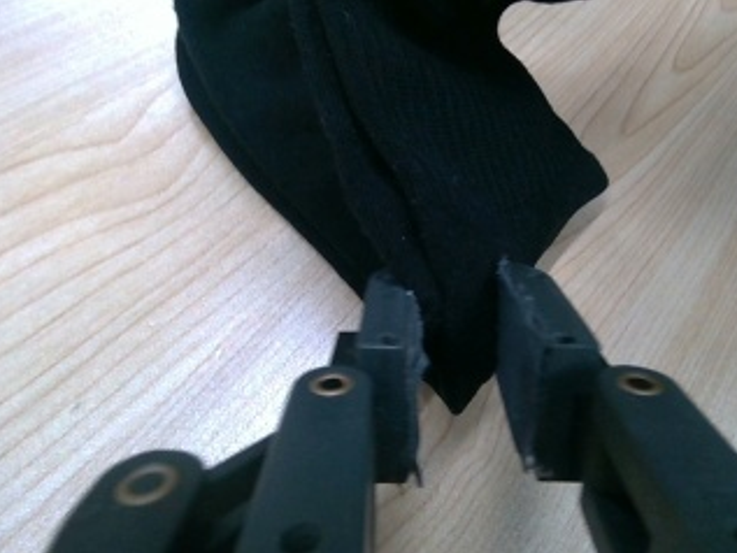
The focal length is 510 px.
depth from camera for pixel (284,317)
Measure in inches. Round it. 5 in from the camera.
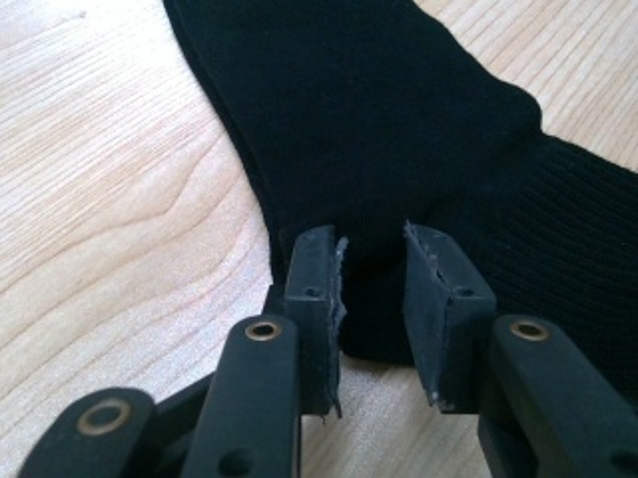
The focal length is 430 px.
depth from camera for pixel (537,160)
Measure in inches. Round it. 5 in from the camera.
